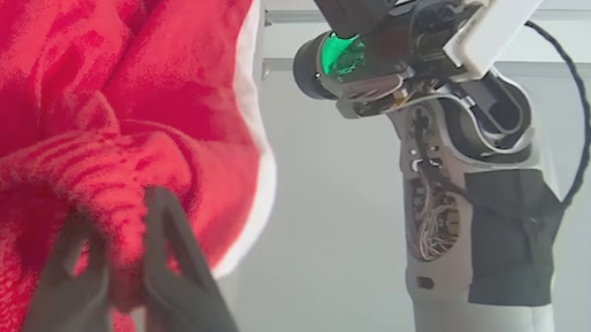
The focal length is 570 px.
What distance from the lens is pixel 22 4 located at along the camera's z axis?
12.7cm

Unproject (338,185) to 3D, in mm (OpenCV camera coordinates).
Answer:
(62, 30, 928)

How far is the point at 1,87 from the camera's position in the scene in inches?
4.74

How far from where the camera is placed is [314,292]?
3.085ft

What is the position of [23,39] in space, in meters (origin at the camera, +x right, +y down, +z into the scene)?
(-0.065, -0.031, 0.127)

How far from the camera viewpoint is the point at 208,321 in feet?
0.246

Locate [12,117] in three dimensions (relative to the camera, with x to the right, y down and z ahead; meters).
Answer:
(-0.065, -0.011, 0.123)

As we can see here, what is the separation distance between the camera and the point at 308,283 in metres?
0.943

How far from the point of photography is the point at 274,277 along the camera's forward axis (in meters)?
0.952

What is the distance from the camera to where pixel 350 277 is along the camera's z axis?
0.939 metres

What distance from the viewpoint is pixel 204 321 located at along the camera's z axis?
0.075 m

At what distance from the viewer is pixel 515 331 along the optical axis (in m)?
0.359
